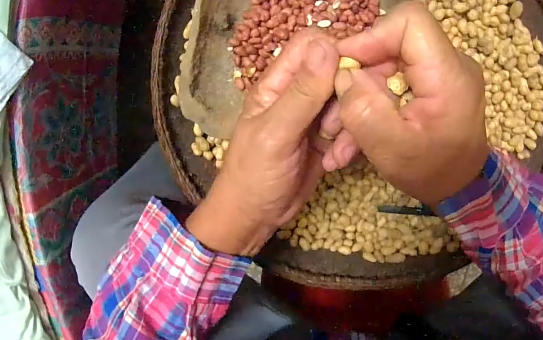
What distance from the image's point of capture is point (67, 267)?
329 mm

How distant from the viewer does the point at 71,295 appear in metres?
0.329

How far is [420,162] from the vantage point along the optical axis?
0.157 meters

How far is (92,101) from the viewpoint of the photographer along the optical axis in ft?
1.219

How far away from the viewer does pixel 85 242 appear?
0.948 feet

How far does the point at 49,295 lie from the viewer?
309 millimetres

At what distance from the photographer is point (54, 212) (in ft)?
1.037

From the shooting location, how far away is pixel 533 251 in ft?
0.536

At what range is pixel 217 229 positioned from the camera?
21.4 centimetres
